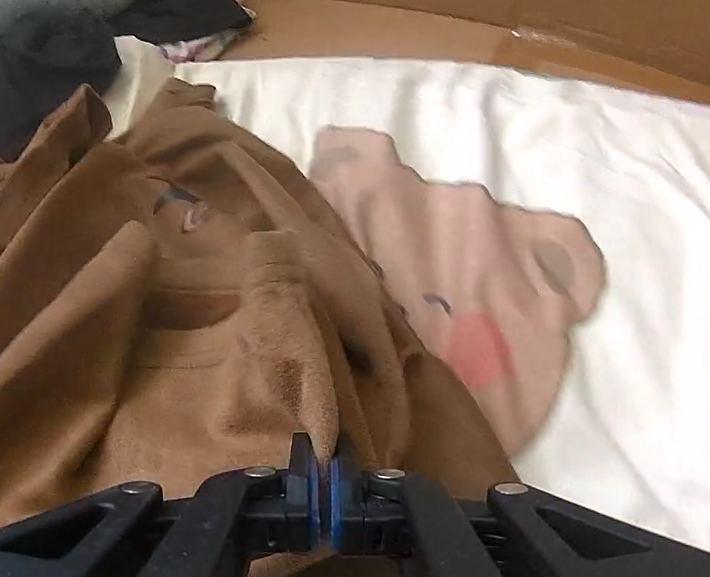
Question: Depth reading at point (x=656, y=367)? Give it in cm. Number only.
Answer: 25

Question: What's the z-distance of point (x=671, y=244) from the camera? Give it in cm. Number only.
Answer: 28

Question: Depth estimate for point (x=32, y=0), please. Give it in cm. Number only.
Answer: 42

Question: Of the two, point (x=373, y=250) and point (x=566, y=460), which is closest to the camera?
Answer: point (x=566, y=460)

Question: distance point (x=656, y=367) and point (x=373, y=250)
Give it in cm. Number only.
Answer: 16

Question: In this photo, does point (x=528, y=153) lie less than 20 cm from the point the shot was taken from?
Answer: Nope.

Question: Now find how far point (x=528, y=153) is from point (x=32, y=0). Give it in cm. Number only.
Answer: 45

